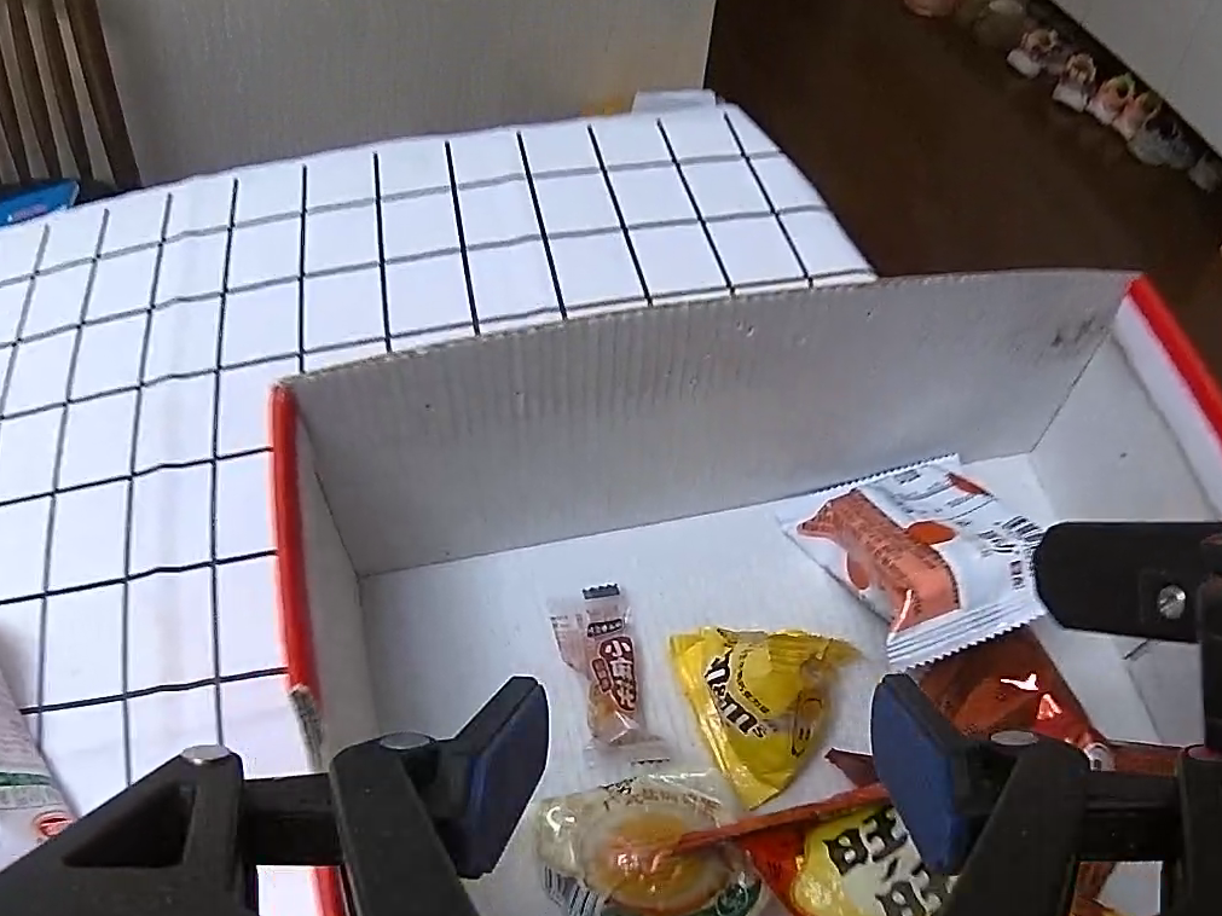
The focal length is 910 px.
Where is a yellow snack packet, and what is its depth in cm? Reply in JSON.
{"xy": [757, 691], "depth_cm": 26.3}
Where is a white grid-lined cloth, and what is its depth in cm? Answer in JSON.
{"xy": [18, 424], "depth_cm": 31.9}
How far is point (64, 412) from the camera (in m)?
0.33
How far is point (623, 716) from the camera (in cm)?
28.1
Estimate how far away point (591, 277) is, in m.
0.41
